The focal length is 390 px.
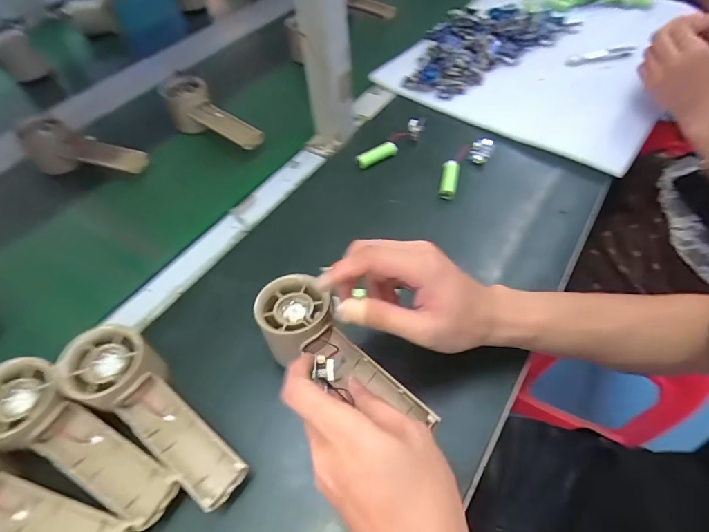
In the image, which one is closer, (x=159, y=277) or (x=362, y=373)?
(x=362, y=373)

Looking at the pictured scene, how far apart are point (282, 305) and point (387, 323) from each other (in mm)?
90

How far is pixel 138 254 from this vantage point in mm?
488

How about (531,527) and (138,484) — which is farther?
(531,527)

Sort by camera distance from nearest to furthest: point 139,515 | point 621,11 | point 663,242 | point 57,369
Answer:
point 139,515 → point 57,369 → point 663,242 → point 621,11

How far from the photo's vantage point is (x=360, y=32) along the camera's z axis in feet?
2.636

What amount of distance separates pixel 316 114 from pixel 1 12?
2.518 ft

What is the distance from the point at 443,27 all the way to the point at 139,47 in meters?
0.595

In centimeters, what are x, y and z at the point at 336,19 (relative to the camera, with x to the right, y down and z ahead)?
(-1.9, -25.9, 41.3)

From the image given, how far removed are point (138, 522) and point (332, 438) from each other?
0.148 m

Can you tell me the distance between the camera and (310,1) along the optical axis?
0.393 m

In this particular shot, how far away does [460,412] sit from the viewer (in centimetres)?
33.3

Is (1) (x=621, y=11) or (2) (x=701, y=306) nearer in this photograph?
(2) (x=701, y=306)

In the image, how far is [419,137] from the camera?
1.661ft

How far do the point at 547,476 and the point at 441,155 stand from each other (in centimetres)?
39.2

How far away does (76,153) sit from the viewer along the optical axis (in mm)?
476

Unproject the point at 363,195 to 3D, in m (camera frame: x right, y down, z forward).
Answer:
(0.010, -0.084, 0.468)

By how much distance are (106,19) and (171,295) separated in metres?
0.677

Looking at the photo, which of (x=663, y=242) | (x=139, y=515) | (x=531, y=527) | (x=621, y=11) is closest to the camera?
(x=139, y=515)

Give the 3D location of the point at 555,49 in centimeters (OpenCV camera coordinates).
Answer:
(33.0, -35.6, 64.8)

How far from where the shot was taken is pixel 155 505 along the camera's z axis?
263 millimetres

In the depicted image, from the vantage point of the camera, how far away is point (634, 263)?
0.594 metres

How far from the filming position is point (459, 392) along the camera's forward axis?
0.339 meters
